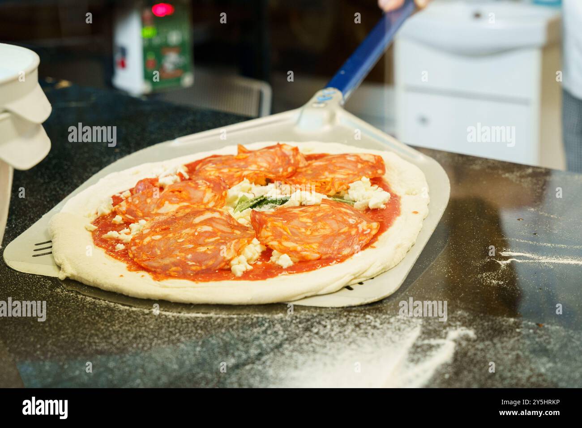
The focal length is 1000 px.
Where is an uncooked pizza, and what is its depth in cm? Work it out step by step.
Pixel: (242, 224)
Edges: (53, 244), (425, 206)
Apparent size = sqrt((425 - 53)^2 + (244 - 206)^2) = 374 px
Real size ≈ 33.0 cm
Depth = focal length * real size / apparent size = 1000 * 33.0 / 374 = 88.2 cm
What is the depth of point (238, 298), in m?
0.795
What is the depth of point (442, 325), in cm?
77.1
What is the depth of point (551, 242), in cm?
89.0
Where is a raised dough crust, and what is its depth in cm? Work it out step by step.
Pixel: (233, 290)
Edges: (52, 252), (419, 228)
Apparent size = sqrt((419 - 52)^2 + (252 - 228)^2) = 368 px
Real size ≈ 31.0 cm
Depth = focal length * real size / apparent size = 1000 * 31.0 / 368 = 84.2 cm
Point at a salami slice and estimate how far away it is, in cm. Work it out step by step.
Pixel: (314, 230)
Edges: (253, 228), (378, 230)
Apparent size = sqrt((378 - 253)^2 + (230 - 228)^2) = 125 px
Real size ≈ 10.7 cm
Depth = focal length * real size / apparent size = 1000 * 10.7 / 125 = 85.6 cm
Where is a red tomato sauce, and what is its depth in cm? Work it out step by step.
Pixel: (262, 261)
Edges: (96, 244), (390, 226)
Apparent size = sqrt((390 - 96)^2 + (244 - 226)^2) = 295 px
Real size ≈ 25.3 cm
Depth = focal length * real size / apparent size = 1000 * 25.3 / 295 = 85.8 cm
